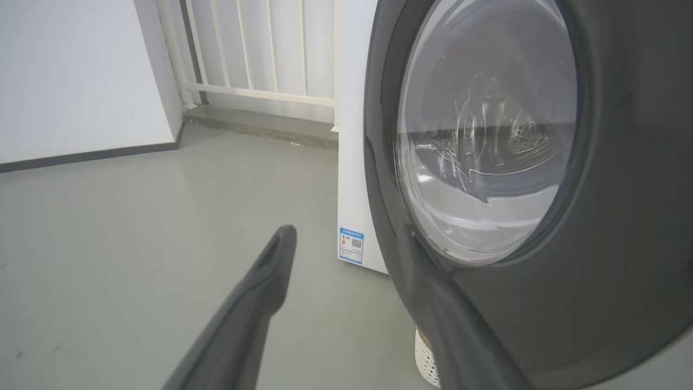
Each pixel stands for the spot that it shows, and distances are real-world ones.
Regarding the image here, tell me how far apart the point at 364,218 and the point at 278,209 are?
45.9 centimetres

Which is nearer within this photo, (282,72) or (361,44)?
(361,44)

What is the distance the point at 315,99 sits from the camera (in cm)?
145.4

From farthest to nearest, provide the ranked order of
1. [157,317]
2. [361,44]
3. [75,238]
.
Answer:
[75,238] → [157,317] → [361,44]

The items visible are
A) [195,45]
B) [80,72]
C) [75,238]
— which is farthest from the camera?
[195,45]

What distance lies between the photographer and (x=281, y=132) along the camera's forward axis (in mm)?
1505

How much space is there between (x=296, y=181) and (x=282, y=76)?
697mm

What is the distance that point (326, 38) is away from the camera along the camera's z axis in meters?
1.293

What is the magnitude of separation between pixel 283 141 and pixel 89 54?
3.427 ft

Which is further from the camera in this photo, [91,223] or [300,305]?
[91,223]

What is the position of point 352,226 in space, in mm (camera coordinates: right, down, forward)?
(11, 98, 678)

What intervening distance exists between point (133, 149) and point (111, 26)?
0.631 metres

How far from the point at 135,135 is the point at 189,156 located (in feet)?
1.105

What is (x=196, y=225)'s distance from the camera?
0.912 m

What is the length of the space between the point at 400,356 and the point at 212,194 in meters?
0.927

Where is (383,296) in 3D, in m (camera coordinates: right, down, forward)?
(0.090, 0.281, 0.683)

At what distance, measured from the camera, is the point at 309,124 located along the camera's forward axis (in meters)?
1.536

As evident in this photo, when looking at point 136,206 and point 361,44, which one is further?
point 136,206

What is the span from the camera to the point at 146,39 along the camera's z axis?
4.300ft

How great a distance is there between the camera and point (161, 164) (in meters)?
1.357

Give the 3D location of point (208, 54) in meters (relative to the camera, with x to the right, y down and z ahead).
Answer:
(-0.869, -0.833, 1.590)

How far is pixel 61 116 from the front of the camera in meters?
1.269

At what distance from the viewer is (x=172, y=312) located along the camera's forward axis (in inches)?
24.57
